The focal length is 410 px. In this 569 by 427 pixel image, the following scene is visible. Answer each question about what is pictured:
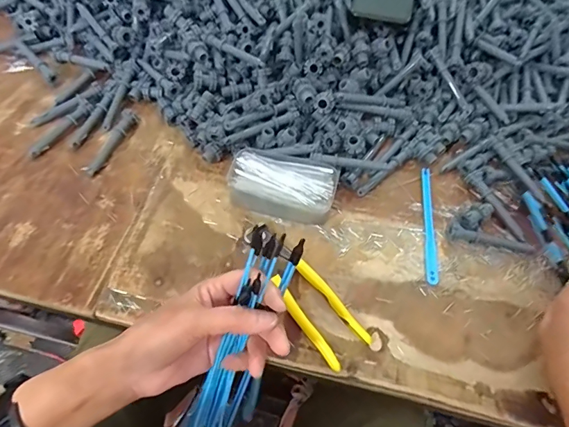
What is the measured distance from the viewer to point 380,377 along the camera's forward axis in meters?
0.380

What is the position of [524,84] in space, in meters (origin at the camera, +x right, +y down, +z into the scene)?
(0.326, -0.174, 0.550)

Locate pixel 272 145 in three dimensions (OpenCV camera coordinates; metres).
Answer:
(-0.014, -0.081, 0.481)

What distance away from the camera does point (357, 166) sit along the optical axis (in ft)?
1.572

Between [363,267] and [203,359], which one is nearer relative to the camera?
[203,359]

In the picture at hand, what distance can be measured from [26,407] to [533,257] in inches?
19.70

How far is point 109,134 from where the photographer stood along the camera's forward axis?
1.675 feet

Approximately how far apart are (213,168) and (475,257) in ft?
1.043

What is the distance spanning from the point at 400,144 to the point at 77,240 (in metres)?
0.395

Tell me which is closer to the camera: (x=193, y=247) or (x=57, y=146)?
(x=193, y=247)

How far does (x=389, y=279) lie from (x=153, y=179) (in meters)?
0.295

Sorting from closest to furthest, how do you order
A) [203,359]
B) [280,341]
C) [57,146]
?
[280,341]
[203,359]
[57,146]

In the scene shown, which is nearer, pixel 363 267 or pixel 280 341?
pixel 280 341

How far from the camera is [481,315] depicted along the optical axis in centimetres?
41.7

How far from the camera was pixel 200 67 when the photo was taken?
0.509m

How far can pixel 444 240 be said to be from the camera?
1.494 feet

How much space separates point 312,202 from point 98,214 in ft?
0.794

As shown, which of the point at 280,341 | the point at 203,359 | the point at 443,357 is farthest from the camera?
the point at 443,357

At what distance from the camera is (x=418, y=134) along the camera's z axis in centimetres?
50.6

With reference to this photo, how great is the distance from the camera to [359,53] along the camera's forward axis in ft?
1.705

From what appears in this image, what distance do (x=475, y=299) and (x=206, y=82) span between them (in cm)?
39.8

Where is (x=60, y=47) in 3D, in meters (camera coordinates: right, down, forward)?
(-0.323, -0.240, 0.586)

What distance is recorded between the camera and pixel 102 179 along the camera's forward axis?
48.3cm
